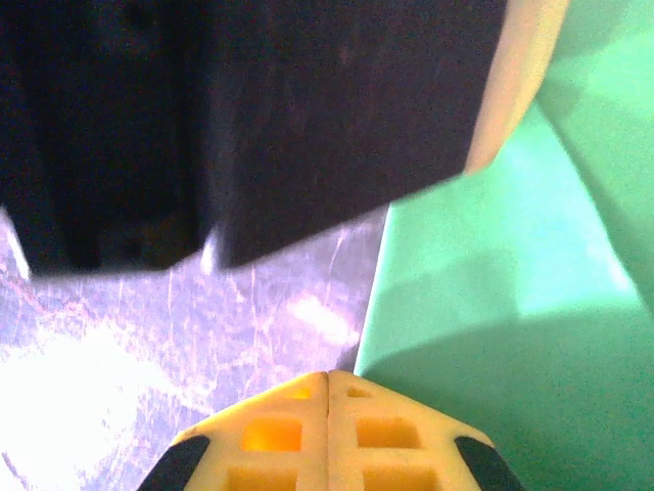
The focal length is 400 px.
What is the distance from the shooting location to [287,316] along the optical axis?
0.10 metres

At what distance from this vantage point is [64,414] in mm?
149

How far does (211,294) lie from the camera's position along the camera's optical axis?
114mm

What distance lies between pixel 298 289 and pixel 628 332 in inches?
2.67

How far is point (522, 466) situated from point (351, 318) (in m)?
0.04

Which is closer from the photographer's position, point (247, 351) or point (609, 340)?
point (609, 340)

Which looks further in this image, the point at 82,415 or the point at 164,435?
the point at 82,415

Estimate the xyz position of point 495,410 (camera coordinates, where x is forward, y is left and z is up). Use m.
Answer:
(0.079, -0.032, -0.033)

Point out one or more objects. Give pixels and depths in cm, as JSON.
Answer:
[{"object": "black block", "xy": [255, 123], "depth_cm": 4.1}]

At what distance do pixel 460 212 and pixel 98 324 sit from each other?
12.8cm

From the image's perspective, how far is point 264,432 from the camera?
7.3 cm

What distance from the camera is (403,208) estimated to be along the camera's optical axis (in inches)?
3.45

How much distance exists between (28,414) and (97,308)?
6.6cm

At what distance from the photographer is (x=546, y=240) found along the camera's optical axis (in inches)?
2.95

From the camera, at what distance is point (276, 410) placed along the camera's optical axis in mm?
73

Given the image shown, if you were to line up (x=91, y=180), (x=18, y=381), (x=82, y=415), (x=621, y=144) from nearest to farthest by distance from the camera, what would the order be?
(x=91, y=180) → (x=621, y=144) → (x=82, y=415) → (x=18, y=381)

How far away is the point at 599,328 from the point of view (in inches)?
2.78

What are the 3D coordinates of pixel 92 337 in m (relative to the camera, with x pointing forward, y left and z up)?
(0.141, 0.085, -0.034)
